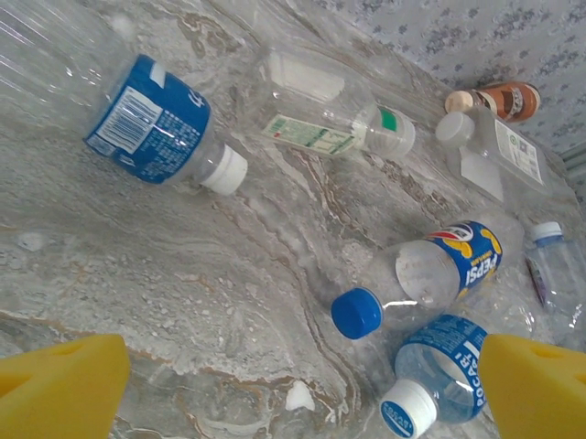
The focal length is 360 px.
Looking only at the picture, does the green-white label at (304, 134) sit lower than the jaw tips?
no
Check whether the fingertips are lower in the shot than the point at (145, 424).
no
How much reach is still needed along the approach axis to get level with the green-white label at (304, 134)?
0.21 meters
